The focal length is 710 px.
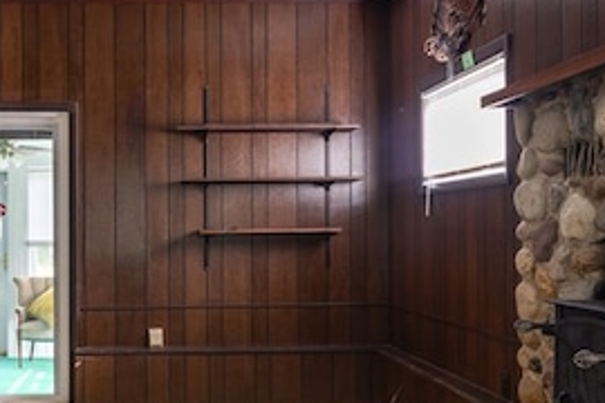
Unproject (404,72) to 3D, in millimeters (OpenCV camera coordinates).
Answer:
(572, -765, 4543)

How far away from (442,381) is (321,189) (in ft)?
4.94

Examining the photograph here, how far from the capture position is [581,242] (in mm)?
2524

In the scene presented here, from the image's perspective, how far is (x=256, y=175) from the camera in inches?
183

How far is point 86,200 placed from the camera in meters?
4.46

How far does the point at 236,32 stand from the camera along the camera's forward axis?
184 inches

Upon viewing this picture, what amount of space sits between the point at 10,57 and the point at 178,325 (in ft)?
6.75

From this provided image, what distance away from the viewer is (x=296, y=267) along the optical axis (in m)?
4.72

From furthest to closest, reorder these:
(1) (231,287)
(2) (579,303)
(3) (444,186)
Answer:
(1) (231,287) > (3) (444,186) > (2) (579,303)

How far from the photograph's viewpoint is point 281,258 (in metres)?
4.71

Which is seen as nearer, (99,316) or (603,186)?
(603,186)

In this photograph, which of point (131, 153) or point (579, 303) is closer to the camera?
point (579, 303)

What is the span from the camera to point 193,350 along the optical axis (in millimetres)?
4545

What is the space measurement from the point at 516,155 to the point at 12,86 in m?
3.02

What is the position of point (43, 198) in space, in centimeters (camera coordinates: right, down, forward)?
(-173, -3, 454)

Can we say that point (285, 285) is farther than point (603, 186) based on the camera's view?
Yes

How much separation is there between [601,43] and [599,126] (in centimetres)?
41

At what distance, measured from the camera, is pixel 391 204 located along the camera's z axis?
477cm

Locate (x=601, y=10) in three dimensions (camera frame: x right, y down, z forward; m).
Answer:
(0.97, -0.64, 2.69)

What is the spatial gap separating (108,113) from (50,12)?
0.75 metres

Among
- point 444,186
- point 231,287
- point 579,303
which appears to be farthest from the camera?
point 231,287

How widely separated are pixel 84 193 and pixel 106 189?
15cm

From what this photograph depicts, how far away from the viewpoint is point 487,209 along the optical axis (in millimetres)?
3471
